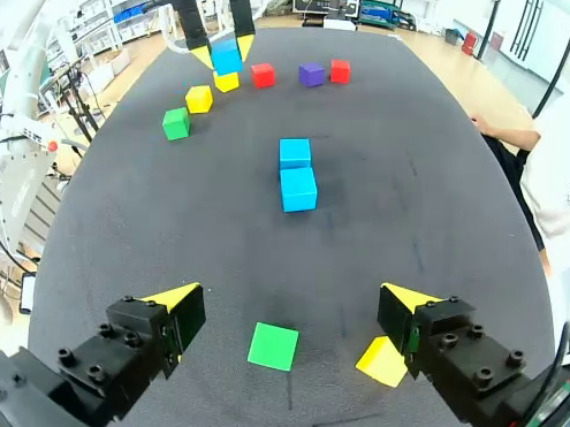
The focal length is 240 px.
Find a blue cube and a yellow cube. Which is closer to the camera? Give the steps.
Blue cube: at (298, 188), depth ≈ 21.6 cm
Yellow cube: at (198, 98), depth ≈ 30.4 cm
Compare the depths: 21.6 < 30.4
Answer: blue cube
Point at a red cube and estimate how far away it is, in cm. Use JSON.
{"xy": [263, 73], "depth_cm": 34.2}
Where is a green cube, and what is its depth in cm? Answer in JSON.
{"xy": [273, 343], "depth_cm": 14.3}
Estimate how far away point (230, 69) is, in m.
0.238
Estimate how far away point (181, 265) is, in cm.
20.1
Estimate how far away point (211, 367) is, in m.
0.153
